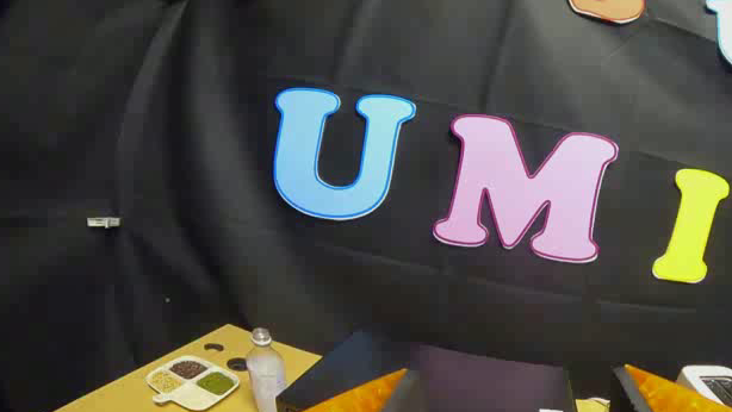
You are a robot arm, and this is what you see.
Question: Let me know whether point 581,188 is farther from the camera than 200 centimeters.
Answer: No

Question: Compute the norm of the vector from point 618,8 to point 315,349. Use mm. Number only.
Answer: 1225

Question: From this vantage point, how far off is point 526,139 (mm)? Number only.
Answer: 754

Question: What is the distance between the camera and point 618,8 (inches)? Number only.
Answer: 28.1

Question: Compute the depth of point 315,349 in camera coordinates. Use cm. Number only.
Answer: 88.6

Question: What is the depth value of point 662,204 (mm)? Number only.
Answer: 667

